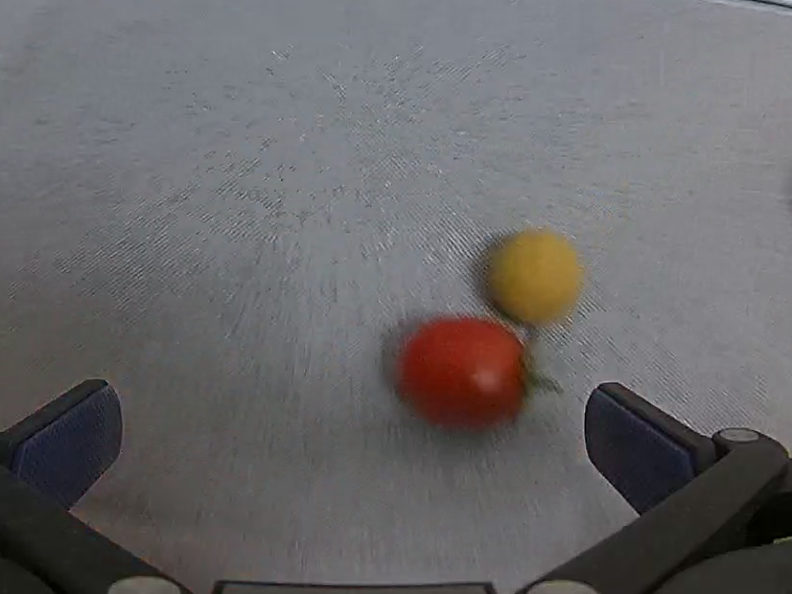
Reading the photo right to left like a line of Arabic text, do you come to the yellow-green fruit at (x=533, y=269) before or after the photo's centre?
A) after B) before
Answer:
B
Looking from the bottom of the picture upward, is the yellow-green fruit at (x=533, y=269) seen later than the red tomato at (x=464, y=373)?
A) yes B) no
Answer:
A
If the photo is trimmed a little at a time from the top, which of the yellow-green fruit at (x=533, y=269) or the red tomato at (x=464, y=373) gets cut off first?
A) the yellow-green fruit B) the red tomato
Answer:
A
